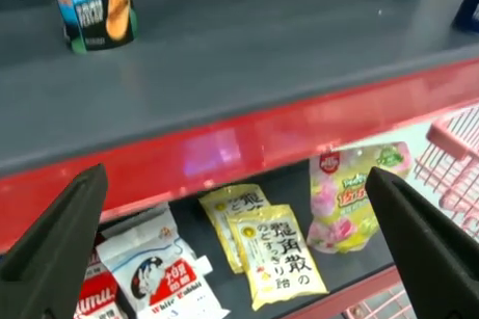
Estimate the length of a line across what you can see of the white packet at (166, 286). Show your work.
Physical size ≈ 11.8 cm
Edges: (131, 304), (198, 270)
Size in the image = √((198 − 131)² + (304 − 270)²) = 75 px
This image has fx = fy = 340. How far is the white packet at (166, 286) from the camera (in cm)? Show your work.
Distance = focal length × physical size ÷ size in the image = 340 × 11.8 ÷ 75 = 53.5 cm
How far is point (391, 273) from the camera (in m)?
0.62
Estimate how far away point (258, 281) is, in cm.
56.9
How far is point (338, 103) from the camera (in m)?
0.24
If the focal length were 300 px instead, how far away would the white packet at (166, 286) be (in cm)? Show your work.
Distance = focal length × physical size ÷ size in the image = 300 × 11.8 ÷ 75 = 47.2 cm
